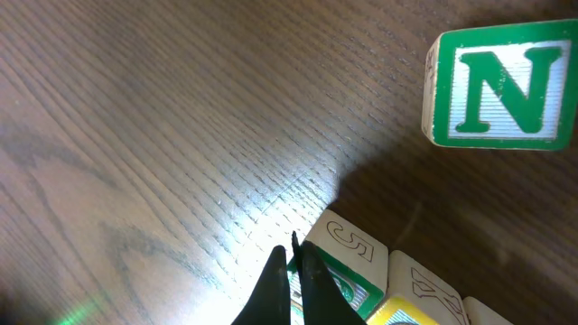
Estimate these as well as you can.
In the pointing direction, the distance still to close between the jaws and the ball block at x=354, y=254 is 0.5 cm.
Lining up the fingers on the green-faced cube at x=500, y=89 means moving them 5.1 cm right and 5.8 cm up.
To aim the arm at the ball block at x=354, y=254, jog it 2.3 cm right and 0.1 cm up.
